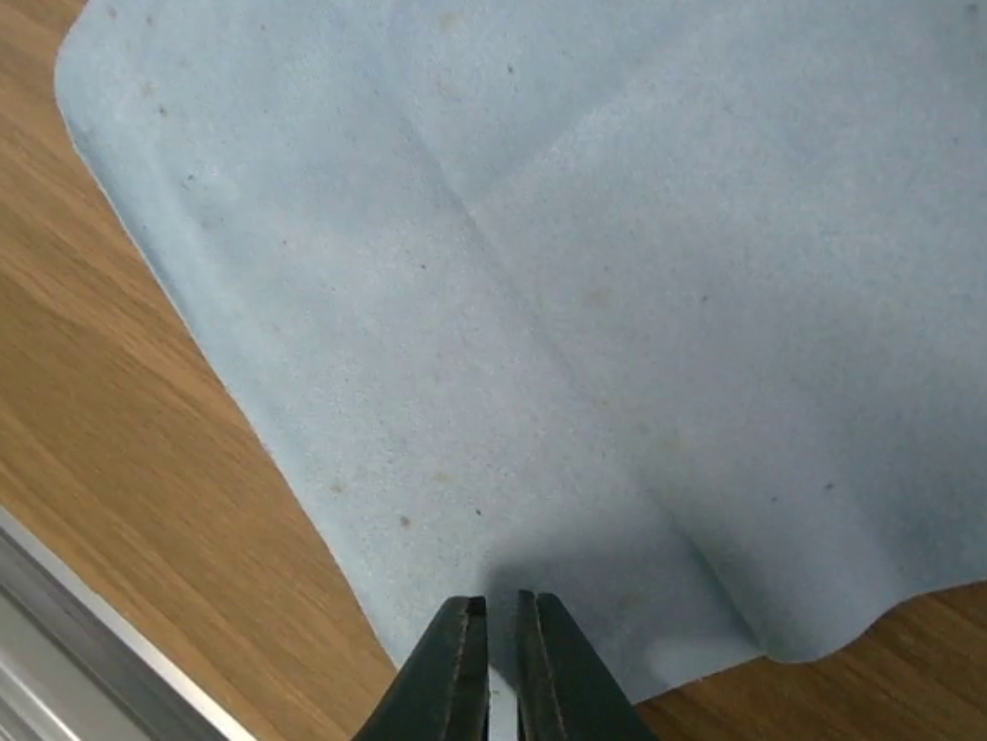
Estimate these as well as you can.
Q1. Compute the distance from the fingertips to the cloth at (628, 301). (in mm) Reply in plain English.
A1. The cloth at (628, 301) sits 49 millimeters from the gripper's fingertips.

